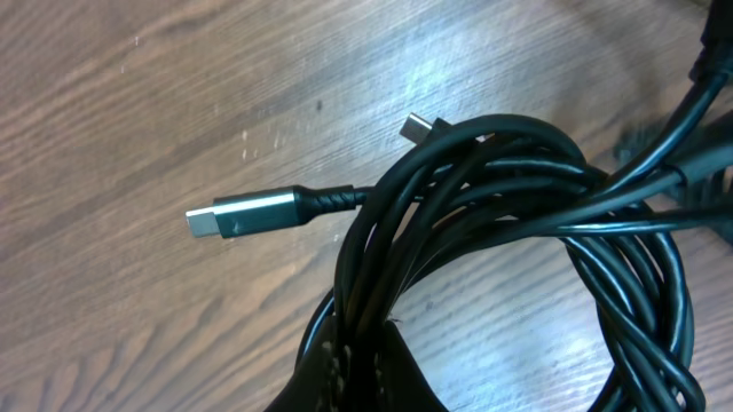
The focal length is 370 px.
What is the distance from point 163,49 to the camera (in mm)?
219

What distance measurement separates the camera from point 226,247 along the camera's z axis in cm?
22.5

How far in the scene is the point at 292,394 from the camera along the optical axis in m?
0.059

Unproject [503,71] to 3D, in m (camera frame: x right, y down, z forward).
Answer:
(0.071, -0.071, 0.195)

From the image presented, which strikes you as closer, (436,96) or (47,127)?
(436,96)

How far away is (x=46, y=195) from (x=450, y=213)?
271 mm

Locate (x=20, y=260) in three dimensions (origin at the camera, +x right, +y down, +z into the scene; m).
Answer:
(-0.232, 0.036, 0.247)

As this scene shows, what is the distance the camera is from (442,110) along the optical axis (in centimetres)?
20.1

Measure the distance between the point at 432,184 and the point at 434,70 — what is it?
4.96 inches

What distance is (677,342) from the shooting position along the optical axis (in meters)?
0.093

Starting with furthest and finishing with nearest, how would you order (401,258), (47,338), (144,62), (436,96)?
(47,338) > (144,62) > (436,96) > (401,258)

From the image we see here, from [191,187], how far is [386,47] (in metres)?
0.140

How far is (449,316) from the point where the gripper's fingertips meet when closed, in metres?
0.128

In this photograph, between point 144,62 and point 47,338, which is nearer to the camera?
point 144,62

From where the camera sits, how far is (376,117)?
8.11 inches

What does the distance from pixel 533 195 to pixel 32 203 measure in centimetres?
30.0

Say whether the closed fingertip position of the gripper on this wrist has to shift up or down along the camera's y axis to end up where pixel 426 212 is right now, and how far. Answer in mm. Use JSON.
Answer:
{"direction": "up", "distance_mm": 32}

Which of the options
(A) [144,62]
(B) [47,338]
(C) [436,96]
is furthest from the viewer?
(B) [47,338]

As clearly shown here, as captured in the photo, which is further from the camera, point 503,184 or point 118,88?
point 118,88

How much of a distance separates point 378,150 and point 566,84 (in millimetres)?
103

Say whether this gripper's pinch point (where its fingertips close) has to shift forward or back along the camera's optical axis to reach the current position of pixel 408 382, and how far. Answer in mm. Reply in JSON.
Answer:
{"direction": "back", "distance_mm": 33}

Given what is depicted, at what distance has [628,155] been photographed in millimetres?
191

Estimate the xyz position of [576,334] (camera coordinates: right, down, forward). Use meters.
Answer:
(0.115, 0.070, 0.203)

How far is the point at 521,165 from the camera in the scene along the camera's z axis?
0.312 ft

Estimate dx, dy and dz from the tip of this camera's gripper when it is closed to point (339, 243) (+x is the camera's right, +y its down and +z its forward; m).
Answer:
(-0.015, -0.013, 0.120)

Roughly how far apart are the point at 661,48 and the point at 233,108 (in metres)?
0.229

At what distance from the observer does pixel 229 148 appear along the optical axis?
21.9 centimetres
